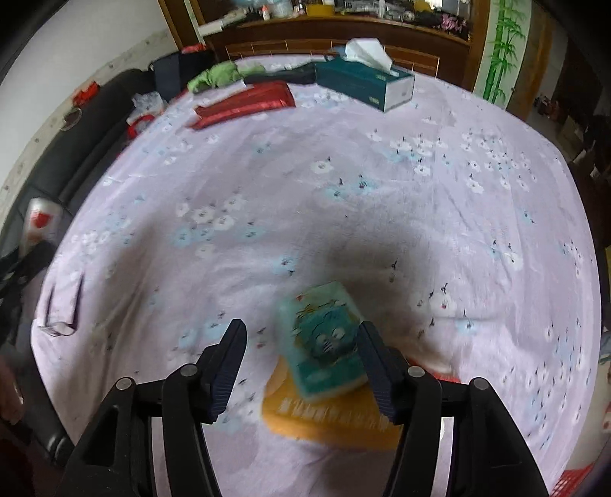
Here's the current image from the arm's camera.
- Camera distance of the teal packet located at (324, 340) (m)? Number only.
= 0.136
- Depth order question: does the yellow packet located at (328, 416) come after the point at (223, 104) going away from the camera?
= no
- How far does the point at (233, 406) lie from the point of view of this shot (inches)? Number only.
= 6.1
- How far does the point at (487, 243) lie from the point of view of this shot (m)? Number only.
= 0.180
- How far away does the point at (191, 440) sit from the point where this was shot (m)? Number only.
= 0.044
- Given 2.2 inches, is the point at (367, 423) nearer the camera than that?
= no
